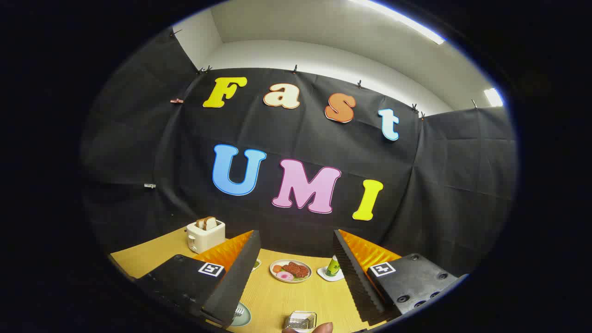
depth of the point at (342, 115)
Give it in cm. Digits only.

85.6

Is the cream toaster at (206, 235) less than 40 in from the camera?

Yes

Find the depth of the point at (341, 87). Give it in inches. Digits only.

33.8

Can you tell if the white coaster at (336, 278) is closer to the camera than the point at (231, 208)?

Yes

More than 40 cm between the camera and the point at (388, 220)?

Yes

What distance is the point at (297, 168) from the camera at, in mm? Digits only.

852

